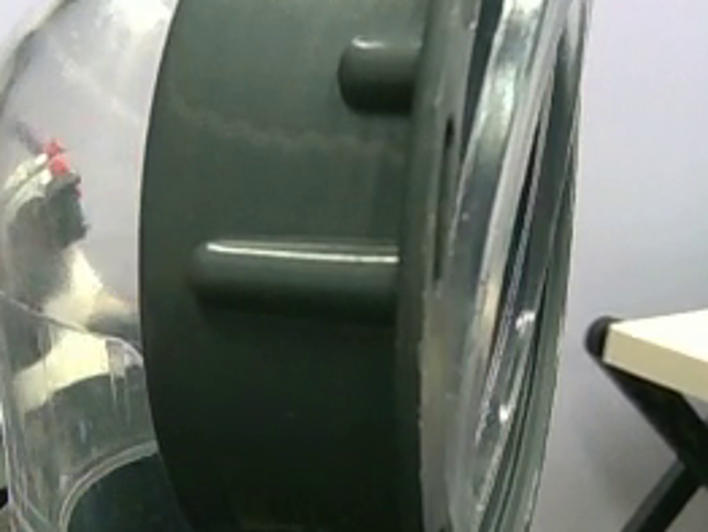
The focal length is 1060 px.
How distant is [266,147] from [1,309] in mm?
32

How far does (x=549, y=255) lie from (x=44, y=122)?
0.168 feet

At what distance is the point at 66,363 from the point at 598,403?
2.199ft

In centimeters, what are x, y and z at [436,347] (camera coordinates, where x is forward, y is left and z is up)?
(7.5, -0.6, -0.6)

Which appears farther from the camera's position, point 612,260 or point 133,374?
point 612,260

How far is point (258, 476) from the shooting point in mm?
79

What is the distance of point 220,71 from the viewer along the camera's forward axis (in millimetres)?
82

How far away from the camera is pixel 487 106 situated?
8.1cm

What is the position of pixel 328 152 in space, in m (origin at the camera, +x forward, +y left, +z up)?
(0.078, 0.002, 0.008)

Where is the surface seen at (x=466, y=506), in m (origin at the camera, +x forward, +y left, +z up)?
(0.088, -0.009, -0.020)

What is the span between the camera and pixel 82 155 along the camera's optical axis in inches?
3.55

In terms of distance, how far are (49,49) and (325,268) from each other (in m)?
0.036

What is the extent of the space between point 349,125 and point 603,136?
641mm

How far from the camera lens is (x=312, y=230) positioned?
77mm

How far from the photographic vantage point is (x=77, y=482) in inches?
3.73

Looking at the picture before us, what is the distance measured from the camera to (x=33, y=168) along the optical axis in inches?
3.61

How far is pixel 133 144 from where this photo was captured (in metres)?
0.089

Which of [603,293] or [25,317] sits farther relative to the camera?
[603,293]

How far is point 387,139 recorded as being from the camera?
77 mm

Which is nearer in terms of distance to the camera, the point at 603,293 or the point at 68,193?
the point at 68,193
